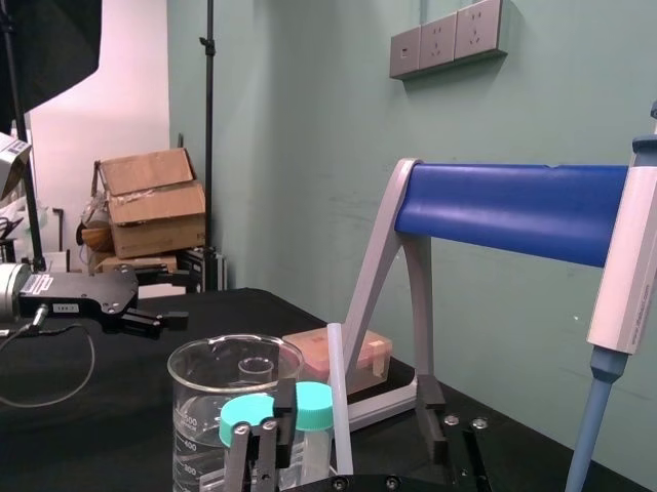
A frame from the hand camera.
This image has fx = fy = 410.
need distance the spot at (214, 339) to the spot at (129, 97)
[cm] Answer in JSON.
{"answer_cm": 264.0}
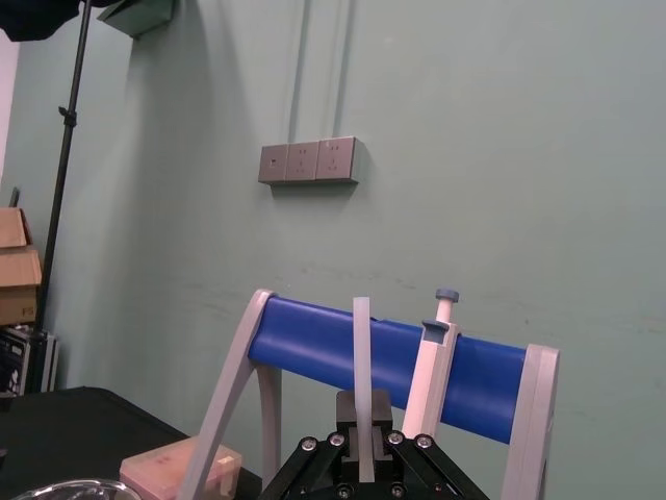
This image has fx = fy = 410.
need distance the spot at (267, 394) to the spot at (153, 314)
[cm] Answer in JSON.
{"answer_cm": 92.3}
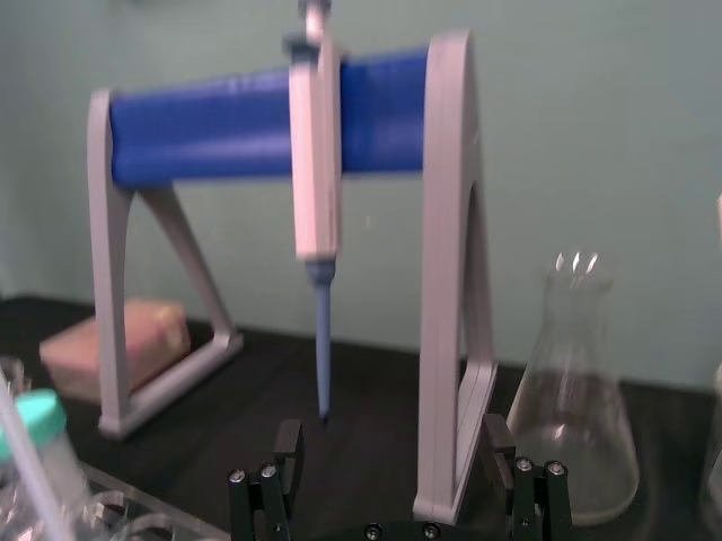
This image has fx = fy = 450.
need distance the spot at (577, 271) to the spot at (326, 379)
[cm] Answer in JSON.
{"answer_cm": 15.8}
